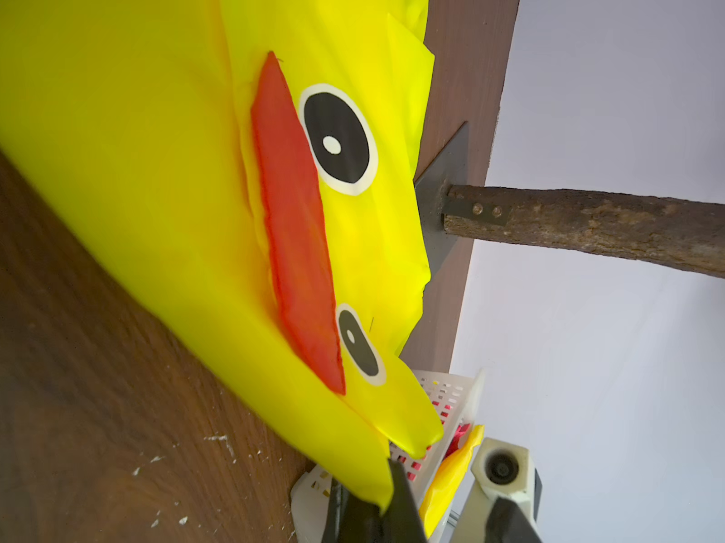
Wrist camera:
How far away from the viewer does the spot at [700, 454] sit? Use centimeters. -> The depth is 45.9 cm.
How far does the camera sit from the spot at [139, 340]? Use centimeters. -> About 13.6 cm from the camera.
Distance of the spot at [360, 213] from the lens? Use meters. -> 0.204 m or so.
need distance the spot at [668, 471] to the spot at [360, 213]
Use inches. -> About 28.2 in.
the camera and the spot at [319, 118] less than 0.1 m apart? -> No
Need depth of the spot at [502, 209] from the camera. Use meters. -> 0.321 m.
